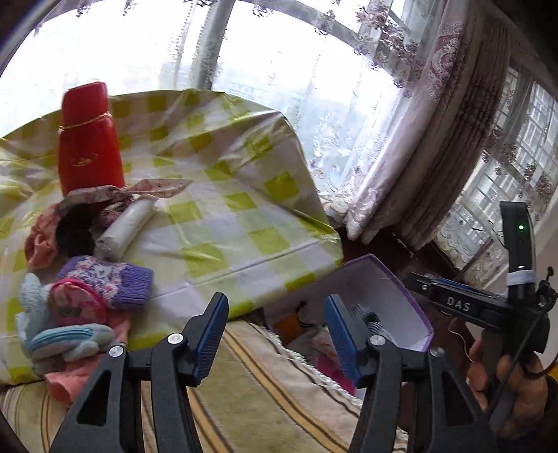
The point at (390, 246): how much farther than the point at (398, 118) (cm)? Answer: 60.7
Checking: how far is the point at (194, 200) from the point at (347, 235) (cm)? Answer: 106.4
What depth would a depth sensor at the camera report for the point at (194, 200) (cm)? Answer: 37.2
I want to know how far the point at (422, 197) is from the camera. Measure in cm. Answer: 135.8
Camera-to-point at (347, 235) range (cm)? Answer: 125.6
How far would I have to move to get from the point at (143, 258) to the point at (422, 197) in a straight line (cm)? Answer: 175.7
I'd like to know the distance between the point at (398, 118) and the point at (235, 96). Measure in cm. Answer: 92.1
